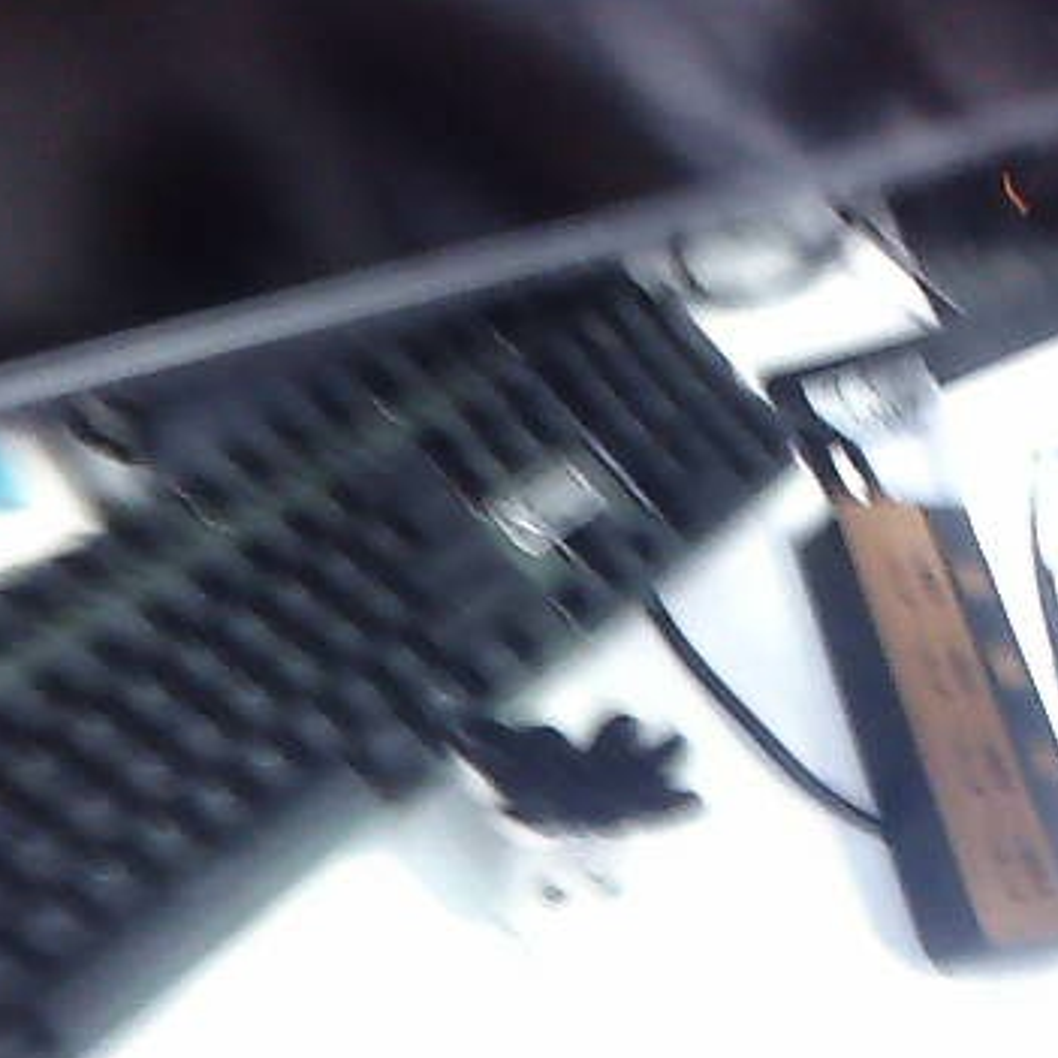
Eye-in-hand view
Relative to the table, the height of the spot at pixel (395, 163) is 0.19 m.
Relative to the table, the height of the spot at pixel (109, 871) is 0.04 m.
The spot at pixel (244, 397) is 0.04 m above the table.
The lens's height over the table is 0.43 m.
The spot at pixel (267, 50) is 0.23 m above the table.
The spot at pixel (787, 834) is 0.00 m above the table.
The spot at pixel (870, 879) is 0.00 m above the table.
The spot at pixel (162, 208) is 0.19 m above the table.
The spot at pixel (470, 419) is 0.05 m above the table.
